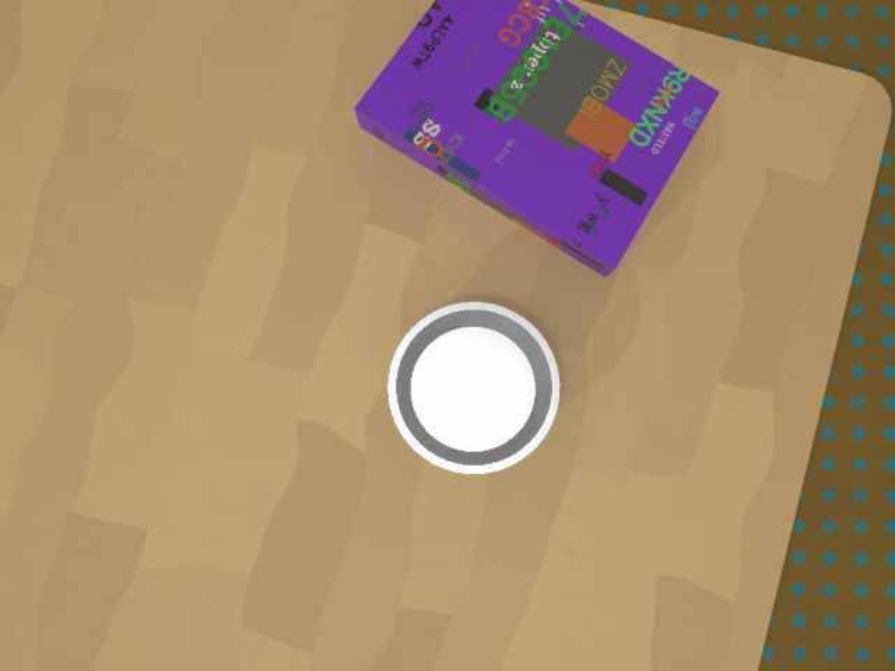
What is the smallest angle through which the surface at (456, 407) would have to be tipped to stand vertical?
about 90°
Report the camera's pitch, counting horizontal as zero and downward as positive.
about 85°
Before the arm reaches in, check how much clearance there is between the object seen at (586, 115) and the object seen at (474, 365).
about 3.4 cm
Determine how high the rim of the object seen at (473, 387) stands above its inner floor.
about 1.8 cm
